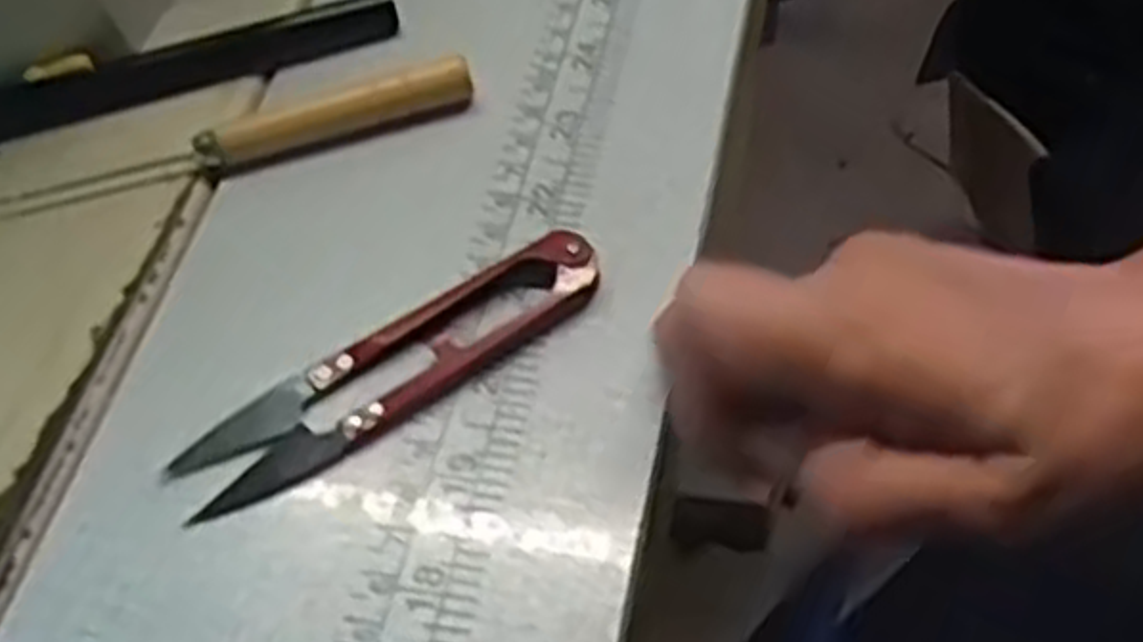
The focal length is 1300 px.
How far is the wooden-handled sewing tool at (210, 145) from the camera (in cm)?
33.3
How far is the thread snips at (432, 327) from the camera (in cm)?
29.1
